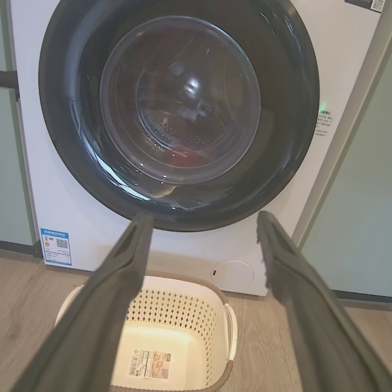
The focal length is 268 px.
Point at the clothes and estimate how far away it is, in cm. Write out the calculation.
Location: (184, 159)
Edge pixels: (165, 157), (210, 157)
Span in pixels = 210 - 165 = 45 px
True span ≈ 9.8 cm
Depth = focal length · true span / span in pixels = 268 · 9.8 / 45 = 58.4 cm
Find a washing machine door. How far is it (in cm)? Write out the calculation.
Location: (178, 103)
Edge pixels: (44, 115), (316, 115)
Span in pixels = 316 - 44 = 272 px
True span ≈ 49.4 cm
Depth = focal length · true span / span in pixels = 268 · 49.4 / 272 = 48.7 cm
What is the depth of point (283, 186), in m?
0.536
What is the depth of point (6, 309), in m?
0.614
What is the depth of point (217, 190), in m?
0.562
